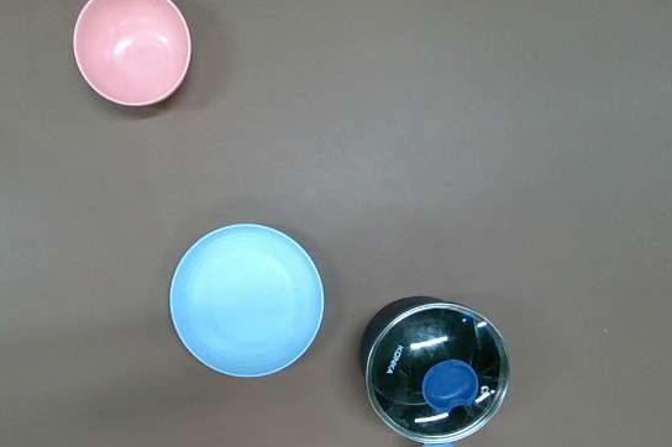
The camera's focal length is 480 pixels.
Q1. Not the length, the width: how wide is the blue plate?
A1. 20.1 cm

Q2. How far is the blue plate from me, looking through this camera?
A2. 63.8 cm

